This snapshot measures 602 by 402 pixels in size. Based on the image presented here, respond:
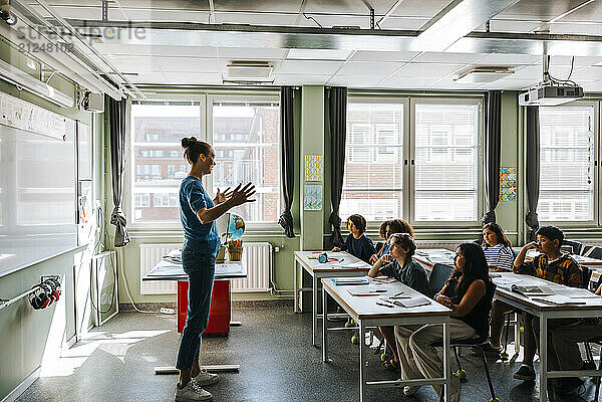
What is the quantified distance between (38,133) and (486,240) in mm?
4199

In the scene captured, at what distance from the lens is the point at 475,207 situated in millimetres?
7824

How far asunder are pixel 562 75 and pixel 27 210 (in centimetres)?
561

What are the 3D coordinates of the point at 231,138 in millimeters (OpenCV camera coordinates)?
(-873, -785, 7430)

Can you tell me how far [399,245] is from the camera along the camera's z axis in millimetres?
4543

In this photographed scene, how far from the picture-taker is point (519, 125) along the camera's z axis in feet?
25.3

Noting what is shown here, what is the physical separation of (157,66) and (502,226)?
15.5ft

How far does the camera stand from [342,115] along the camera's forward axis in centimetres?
730

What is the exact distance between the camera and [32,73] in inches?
183

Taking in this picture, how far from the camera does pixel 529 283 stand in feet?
14.7

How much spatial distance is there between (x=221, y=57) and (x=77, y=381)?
310 centimetres

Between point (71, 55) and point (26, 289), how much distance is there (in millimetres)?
1767

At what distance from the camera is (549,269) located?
479cm

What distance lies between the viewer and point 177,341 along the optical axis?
5797 mm

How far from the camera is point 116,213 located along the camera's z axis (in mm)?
6965

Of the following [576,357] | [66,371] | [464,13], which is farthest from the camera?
[66,371]

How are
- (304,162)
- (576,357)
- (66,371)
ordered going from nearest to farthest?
(576,357)
(66,371)
(304,162)

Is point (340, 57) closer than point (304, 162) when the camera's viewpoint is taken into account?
Yes

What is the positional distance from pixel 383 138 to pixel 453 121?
3.17ft

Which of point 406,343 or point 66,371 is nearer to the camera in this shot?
point 406,343

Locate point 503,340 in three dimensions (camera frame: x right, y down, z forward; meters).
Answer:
(1.91, 1.31, 5.61)

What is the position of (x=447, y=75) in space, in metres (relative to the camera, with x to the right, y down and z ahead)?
(1.64, -1.39, 6.61)

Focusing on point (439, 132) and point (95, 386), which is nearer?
point (95, 386)
